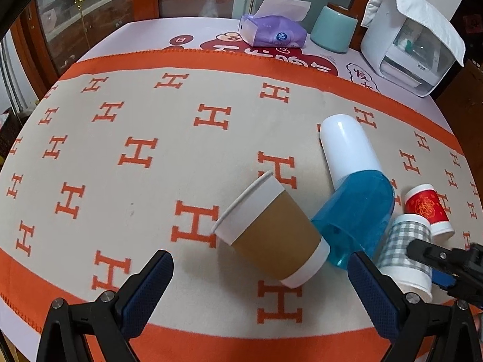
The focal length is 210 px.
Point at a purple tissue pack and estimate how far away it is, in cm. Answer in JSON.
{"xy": [272, 30], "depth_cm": 35.3}
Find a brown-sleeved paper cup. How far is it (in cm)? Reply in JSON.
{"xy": [272, 231], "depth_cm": 15.2}
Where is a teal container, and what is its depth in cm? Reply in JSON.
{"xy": [333, 28], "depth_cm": 38.9}
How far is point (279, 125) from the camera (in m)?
0.279
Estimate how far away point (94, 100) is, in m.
0.249
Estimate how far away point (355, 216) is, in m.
0.169
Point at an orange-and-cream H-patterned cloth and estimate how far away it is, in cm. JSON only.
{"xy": [123, 153], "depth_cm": 22.0}
